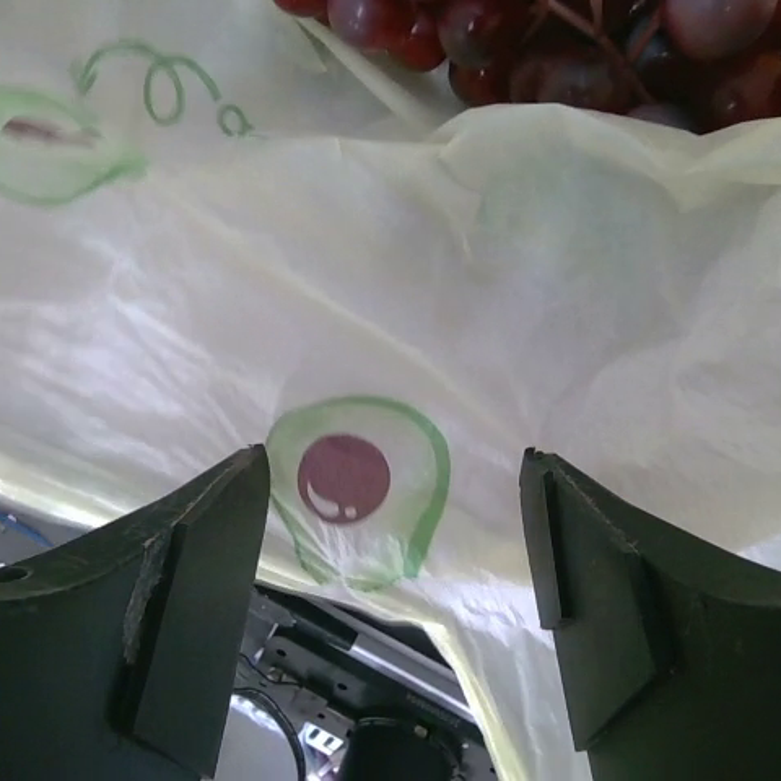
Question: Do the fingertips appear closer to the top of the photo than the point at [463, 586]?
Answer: yes

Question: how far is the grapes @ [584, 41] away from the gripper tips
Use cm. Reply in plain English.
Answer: roughly 11.1 cm

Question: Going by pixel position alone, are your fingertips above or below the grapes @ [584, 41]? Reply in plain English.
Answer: The fingertips appear below the grapes @ [584, 41] in the frame.

